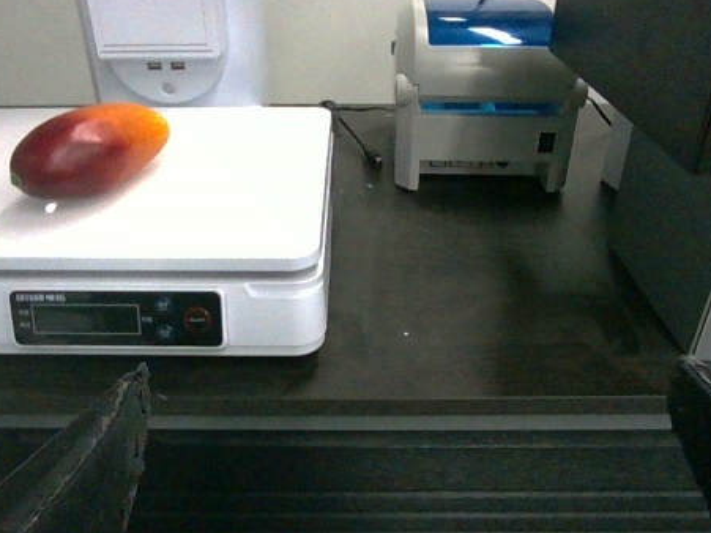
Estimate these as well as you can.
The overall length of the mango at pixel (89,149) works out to 11.1 cm.
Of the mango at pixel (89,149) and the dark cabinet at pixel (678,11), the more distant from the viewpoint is the mango.
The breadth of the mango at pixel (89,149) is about 6.4 cm.
